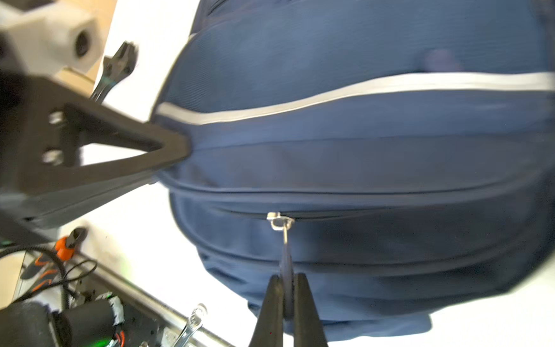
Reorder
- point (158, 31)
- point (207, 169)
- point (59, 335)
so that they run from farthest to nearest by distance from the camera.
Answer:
1. point (158, 31)
2. point (59, 335)
3. point (207, 169)

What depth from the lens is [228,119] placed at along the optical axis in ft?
0.459

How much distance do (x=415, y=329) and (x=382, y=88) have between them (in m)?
0.186

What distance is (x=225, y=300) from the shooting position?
0.280 meters

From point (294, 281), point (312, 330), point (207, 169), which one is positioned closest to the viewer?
point (312, 330)

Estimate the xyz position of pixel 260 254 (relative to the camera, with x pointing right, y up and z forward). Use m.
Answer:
(-0.009, -0.044, 0.127)

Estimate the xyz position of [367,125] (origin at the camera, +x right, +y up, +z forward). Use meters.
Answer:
(0.046, 0.023, 0.106)

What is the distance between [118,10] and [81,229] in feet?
1.436

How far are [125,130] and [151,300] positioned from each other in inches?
11.52

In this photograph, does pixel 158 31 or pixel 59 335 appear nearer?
pixel 59 335

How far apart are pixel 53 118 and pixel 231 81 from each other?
0.100m

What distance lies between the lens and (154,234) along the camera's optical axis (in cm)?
34.4

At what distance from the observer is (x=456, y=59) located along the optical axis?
10.6cm

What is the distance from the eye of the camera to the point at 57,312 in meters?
0.297

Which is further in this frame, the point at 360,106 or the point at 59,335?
the point at 59,335

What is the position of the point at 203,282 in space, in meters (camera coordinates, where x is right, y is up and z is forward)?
(-0.097, -0.136, 0.297)

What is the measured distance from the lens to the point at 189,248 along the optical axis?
0.313m

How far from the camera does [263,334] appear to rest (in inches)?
2.58

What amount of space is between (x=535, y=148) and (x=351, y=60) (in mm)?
95

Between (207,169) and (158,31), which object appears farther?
(158,31)

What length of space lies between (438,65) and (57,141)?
8.15 inches

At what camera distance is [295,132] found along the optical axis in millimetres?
118

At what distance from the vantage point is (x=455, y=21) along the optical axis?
0.110m
